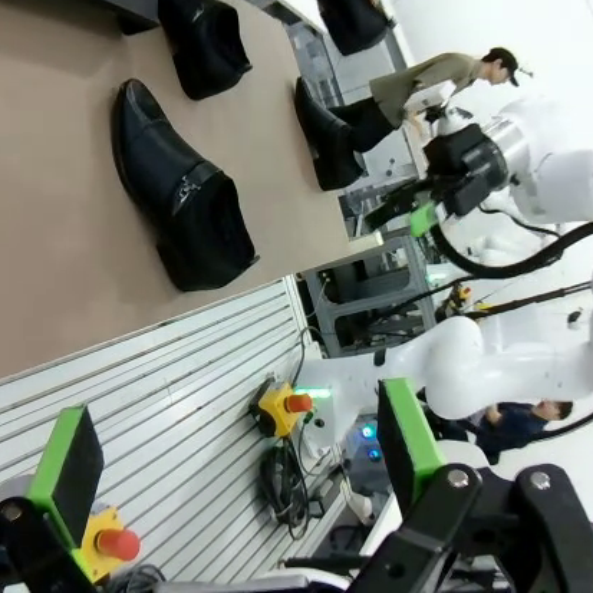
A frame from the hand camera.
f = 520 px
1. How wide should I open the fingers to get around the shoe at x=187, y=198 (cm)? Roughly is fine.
10
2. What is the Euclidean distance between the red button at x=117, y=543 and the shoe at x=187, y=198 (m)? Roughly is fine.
0.39
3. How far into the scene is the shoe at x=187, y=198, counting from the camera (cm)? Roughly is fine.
57
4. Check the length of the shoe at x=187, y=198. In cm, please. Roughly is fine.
27
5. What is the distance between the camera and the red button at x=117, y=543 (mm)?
507
